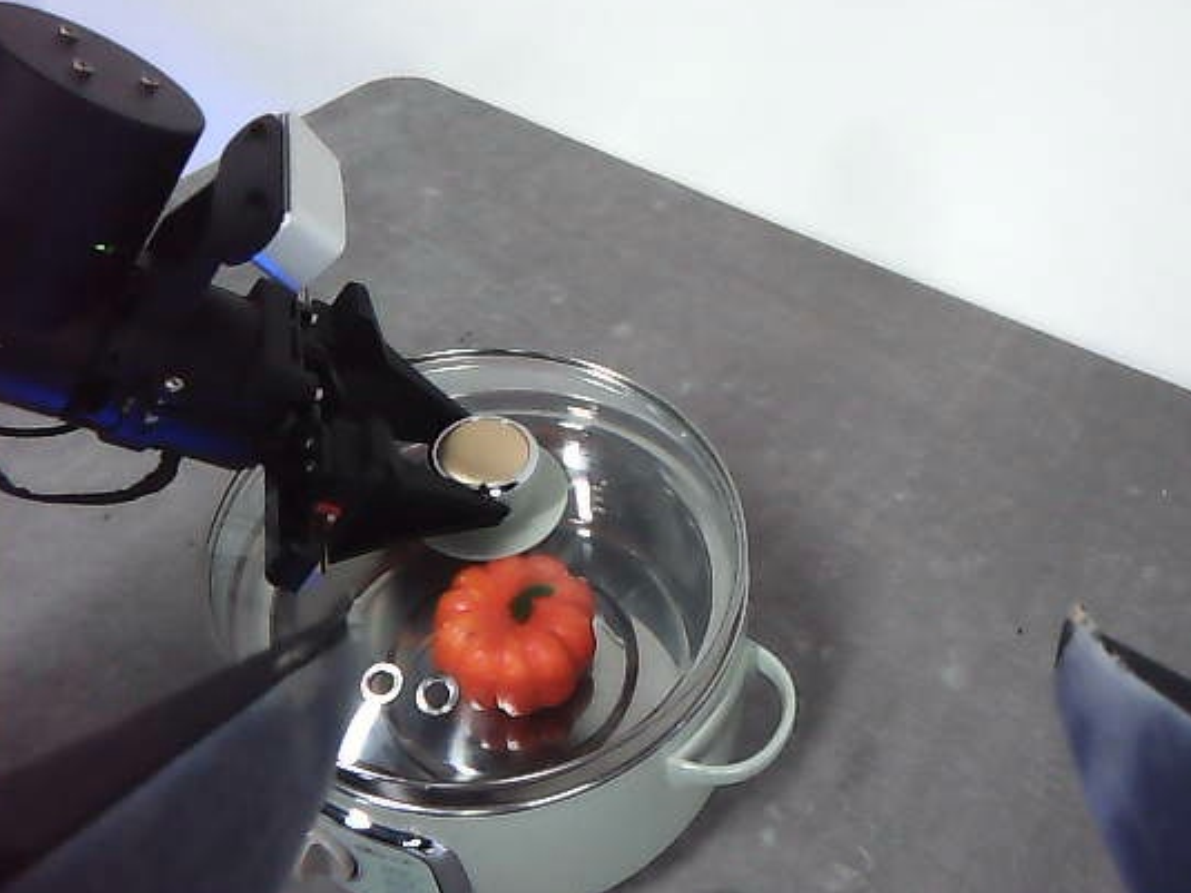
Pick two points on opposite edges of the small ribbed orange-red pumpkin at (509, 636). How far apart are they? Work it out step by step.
Real size: about 7.9 cm
Edges: (430, 636), (595, 636)
Apparent size = 595 - 430 = 165 px
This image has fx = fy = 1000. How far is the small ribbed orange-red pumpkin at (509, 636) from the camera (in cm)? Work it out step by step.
Distance = focal length * real size / apparent size = 1000 * 7.9 / 165 = 47.9 cm
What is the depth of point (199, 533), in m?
0.636
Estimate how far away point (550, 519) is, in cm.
45.8
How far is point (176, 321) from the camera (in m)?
0.350
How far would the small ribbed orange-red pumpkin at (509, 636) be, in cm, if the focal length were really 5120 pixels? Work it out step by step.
Distance = focal length * real size / apparent size = 5120 * 7.9 / 165 = 245.1 cm
